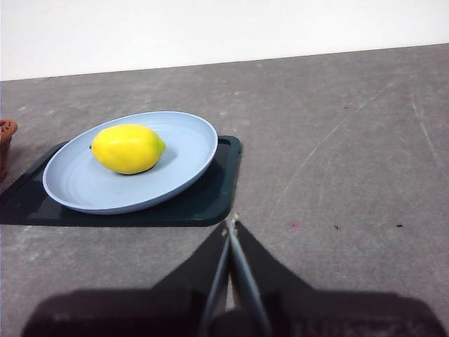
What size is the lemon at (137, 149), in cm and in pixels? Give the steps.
Physical size: about 7.9 cm
Edges: (91, 149), (165, 149)
Apparent size = 165 - 91 = 74 px
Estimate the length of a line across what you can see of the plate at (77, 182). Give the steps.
Physical size: about 18.9 cm
Edges: (43, 185), (217, 142)
Apparent size = sqrt((217 - 43)^2 + (185 - 142)^2) = 179 px
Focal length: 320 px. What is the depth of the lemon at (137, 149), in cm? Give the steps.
Distance from the camera = focal length * physical size / apparent size = 320 * 7.9 / 74 = 34.2 cm
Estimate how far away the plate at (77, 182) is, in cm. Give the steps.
Distance from the camera = focal length * physical size / apparent size = 320 * 18.9 / 179 = 33.8 cm
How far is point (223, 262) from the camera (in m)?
0.099
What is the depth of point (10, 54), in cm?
77.5
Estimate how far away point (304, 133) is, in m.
0.417
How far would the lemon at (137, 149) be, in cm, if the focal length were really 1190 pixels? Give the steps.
Distance from the camera = focal length * physical size / apparent size = 1190 * 7.9 / 74 = 127.0 cm
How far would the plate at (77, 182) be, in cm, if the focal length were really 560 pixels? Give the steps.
Distance from the camera = focal length * physical size / apparent size = 560 * 18.9 / 179 = 59.1 cm
